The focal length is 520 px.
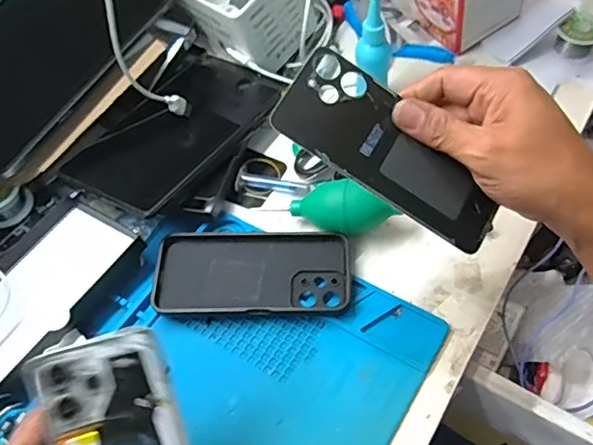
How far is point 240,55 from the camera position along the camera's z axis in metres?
0.59

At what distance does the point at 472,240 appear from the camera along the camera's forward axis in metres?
0.34

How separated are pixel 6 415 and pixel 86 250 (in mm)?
168

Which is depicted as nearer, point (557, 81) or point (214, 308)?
point (214, 308)

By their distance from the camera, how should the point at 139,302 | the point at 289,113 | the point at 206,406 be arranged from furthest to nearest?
the point at 139,302 > the point at 206,406 > the point at 289,113

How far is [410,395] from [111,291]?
27.5cm

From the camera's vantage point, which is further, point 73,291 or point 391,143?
point 73,291

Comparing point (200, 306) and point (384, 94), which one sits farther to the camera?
point (200, 306)

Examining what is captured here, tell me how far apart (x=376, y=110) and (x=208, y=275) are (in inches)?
8.16

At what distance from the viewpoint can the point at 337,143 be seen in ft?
1.13

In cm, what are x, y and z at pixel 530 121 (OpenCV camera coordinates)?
(14.2, -6.0, 31.4)

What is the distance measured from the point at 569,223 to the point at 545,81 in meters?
0.35

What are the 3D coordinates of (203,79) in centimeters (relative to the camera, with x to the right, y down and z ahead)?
(-11.2, -17.0, 66.7)

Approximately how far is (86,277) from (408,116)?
1.129 ft

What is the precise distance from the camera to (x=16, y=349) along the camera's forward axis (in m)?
0.47

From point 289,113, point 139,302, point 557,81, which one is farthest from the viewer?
point 557,81

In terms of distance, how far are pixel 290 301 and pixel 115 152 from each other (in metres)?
0.27

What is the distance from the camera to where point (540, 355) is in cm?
45.8

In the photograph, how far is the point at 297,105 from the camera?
34.8cm

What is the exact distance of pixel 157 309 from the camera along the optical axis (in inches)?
17.42

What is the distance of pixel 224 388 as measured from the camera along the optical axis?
41.8 centimetres

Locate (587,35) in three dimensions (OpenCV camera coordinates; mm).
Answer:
(323, -203, 584)

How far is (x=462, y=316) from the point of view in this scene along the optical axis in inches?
17.07
